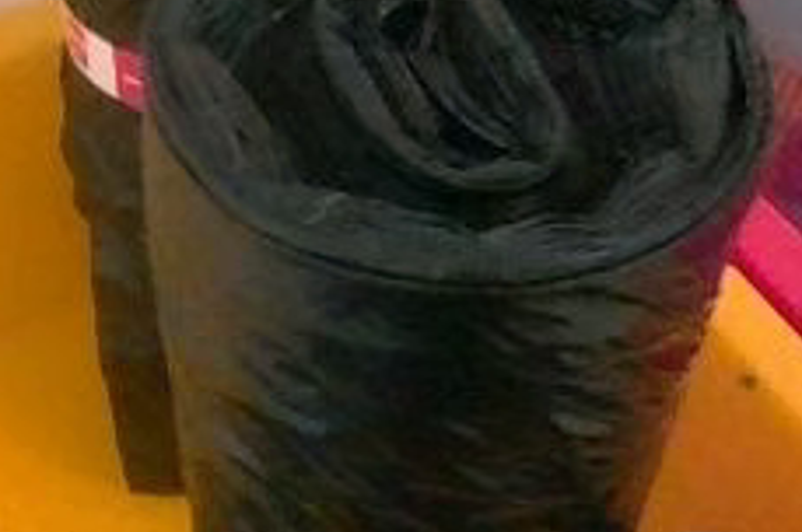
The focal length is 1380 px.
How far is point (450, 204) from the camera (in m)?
0.088
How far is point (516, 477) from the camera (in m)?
0.096
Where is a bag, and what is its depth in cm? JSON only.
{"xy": [450, 309], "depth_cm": 8.2}
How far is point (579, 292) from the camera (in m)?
0.082
